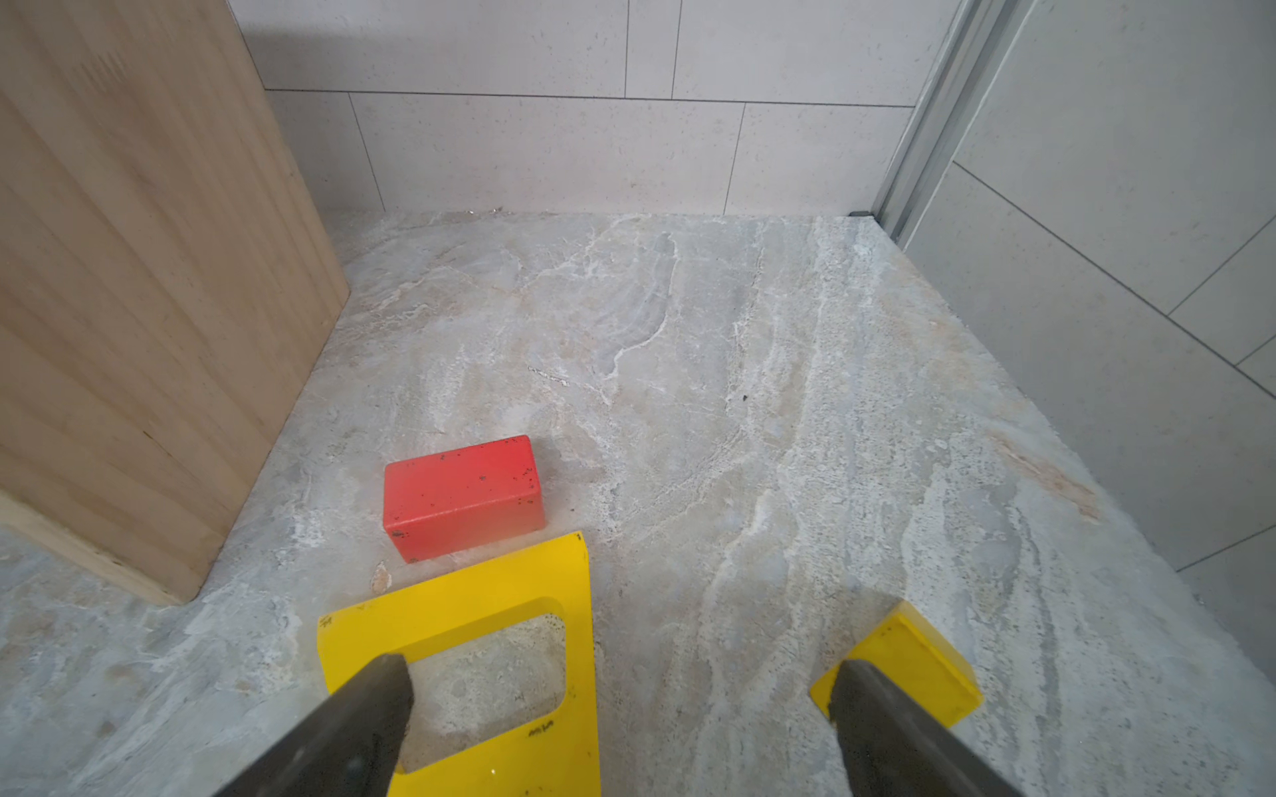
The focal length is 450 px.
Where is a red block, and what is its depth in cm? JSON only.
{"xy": [462, 499], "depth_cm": 17.4}
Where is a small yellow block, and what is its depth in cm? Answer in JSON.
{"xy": [910, 651], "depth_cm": 14.7}
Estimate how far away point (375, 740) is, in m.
0.079
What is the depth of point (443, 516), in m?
0.171
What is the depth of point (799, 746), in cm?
15.2
